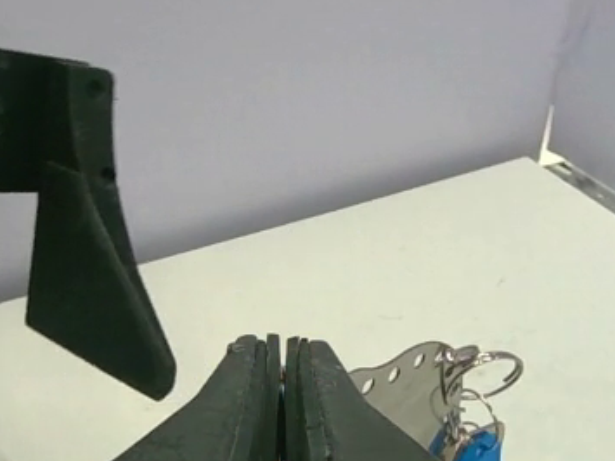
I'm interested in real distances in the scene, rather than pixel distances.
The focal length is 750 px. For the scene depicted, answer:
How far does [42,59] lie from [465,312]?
521 millimetres

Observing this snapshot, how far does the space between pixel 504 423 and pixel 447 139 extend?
413 millimetres

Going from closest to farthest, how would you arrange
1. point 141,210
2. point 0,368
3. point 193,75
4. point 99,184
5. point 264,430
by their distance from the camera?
point 264,430 → point 99,184 → point 0,368 → point 193,75 → point 141,210

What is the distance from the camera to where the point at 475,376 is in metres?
0.635

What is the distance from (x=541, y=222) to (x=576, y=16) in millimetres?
249

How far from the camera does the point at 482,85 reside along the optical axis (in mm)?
890

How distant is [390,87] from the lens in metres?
0.833

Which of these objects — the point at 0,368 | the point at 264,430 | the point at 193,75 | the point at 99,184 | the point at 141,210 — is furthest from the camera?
the point at 141,210

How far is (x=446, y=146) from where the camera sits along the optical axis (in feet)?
3.004

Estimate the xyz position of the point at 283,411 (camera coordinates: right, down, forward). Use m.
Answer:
(-0.004, 0.030, 0.125)

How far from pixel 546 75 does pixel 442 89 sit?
0.154 metres

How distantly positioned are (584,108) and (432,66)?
0.680 feet

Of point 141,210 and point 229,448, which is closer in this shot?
point 229,448

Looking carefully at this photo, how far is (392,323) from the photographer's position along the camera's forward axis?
2.276ft

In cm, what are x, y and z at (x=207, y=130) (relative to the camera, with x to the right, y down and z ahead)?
(-10.1, -9.9, 75.6)

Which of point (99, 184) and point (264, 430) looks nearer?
point (264, 430)

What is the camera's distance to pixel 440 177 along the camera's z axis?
93.7 centimetres

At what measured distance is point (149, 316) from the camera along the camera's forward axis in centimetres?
24.7

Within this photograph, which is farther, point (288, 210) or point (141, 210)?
point (288, 210)

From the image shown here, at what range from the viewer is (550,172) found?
92.5 cm

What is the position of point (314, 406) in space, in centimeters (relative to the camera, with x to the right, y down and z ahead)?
(0.1, 2.5, 10.5)

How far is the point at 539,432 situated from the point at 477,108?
0.444 m

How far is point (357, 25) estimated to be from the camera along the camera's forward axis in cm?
77.4
